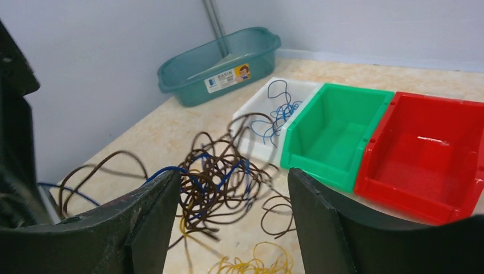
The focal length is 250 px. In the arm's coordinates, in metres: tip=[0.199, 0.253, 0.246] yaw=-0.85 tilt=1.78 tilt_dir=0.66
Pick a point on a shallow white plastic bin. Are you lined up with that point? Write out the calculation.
Shallow white plastic bin: at (262, 148)
Going straight down, the gripper lands: below the picture
Error right in the picture ≈ -0.009 m
Error up in the picture ≈ 0.234 m
Picture right, in the arm's axes = (cos(yaw), sin(yaw)) = (cos(-0.85), sin(-0.85)) = (0.660, -0.751)
Picture up, in the arm's axes = (-sin(yaw), cos(yaw)) = (0.751, 0.660)
Move = error right * picture right + error up * picture up = -0.009 * (0.660, -0.751) + 0.234 * (0.751, 0.660) = (0.170, 0.161) m
Goal = tip + move = (0.199, 0.253) + (0.170, 0.161) = (0.369, 0.414) m
Length of the move = sqrt(0.170^2 + 0.161^2) = 0.234 m
Lined up (within 0.02 m)? 0.234 >= 0.02, so no
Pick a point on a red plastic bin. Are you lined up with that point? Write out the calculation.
Red plastic bin: at (420, 173)
Going straight down, the gripper lands: below the picture
Error right in the picture ≈ 0.217 m
Error up in the picture ≈ 0.152 m
Picture right, in the arm's axes = (cos(yaw), sin(yaw)) = (cos(-0.85), sin(-0.85)) = (0.660, -0.751)
Picture up, in the arm's axes = (-sin(yaw), cos(yaw)) = (0.751, 0.660)
Move = error right * picture right + error up * picture up = 0.217 * (0.660, -0.751) + 0.152 * (0.751, 0.660) = (0.257, -0.063) m
Goal = tip + move = (0.199, 0.253) + (0.257, -0.063) = (0.456, 0.190) m
Length of the move = sqrt(0.257^2 + (-0.063)^2) = 0.265 m
Lined up (within 0.02 m)? 0.265 >= 0.02, so no
